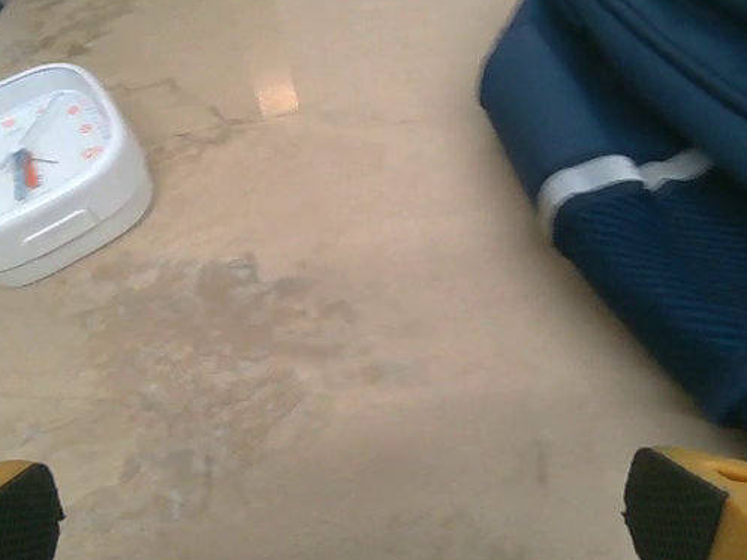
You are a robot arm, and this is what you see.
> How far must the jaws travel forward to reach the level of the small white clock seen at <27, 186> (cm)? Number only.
16
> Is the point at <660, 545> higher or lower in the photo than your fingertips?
lower
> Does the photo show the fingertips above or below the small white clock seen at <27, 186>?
below
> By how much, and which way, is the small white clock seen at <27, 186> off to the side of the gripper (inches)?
5 to the left
